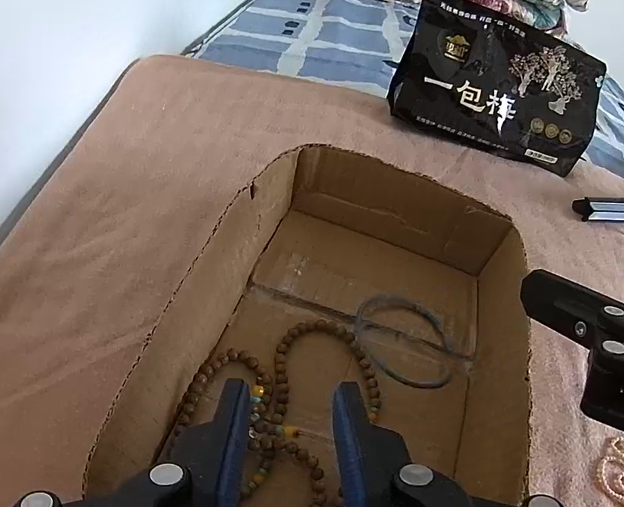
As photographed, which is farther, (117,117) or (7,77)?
(117,117)

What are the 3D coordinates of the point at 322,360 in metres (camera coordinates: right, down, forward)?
(0.007, 0.062, 0.247)

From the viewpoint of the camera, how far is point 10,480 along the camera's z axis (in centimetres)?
16.3

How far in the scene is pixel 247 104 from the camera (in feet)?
1.382

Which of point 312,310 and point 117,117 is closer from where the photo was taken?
point 312,310

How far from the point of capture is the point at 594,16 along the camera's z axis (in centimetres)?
115.2

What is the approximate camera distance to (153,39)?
470 mm

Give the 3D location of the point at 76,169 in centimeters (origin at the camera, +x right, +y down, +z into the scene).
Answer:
(-20.2, -7.6, 32.6)

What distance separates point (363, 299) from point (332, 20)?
65.5cm

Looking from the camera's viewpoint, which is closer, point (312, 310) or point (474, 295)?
point (312, 310)

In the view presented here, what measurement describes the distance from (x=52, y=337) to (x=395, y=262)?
238 millimetres

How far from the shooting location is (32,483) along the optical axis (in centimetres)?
16.6

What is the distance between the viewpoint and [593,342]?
10.8 cm

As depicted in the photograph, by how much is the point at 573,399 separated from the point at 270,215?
0.256 meters

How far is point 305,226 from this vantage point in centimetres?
31.3

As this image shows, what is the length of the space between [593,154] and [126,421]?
0.698 metres

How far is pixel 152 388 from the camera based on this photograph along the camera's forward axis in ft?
0.581

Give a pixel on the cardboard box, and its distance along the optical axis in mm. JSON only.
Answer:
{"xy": [503, 292], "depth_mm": 260}
